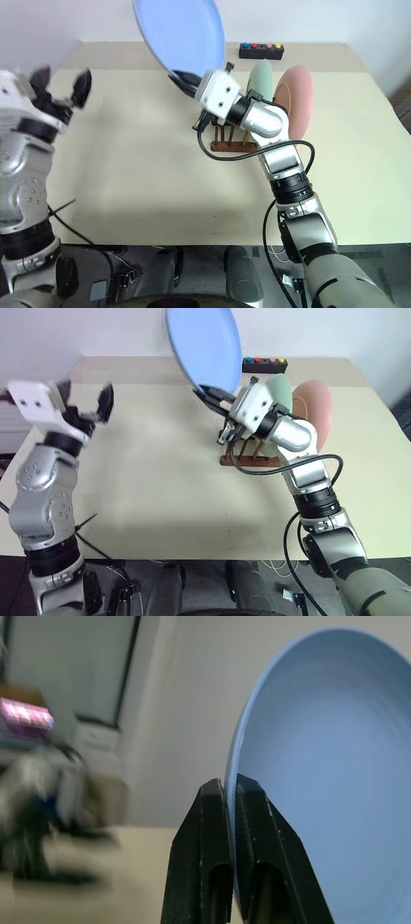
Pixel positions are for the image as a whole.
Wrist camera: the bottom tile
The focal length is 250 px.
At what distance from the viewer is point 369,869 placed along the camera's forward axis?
5.39 inches

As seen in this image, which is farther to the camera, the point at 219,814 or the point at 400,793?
the point at 400,793

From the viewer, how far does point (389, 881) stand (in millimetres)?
140

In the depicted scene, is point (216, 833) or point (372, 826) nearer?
point (216, 833)

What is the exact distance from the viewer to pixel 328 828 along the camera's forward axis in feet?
0.418

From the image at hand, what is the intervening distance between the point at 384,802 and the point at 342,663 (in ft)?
0.277

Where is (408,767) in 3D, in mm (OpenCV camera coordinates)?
(131, -1, 158)

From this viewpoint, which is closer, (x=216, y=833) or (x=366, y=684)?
(x=216, y=833)

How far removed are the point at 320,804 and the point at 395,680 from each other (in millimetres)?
97

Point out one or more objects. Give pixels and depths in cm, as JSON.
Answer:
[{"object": "blue plate", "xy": [321, 776], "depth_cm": 13.1}]

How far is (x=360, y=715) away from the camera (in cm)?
15.0

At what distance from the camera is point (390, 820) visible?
0.481 ft

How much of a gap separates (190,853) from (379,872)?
13.2 centimetres

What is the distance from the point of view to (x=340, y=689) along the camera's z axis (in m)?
0.142

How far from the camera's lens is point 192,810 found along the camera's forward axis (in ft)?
0.239

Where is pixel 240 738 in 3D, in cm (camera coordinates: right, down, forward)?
(1.3, -1.1, 8.4)

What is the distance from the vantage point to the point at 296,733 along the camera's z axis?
12.8cm
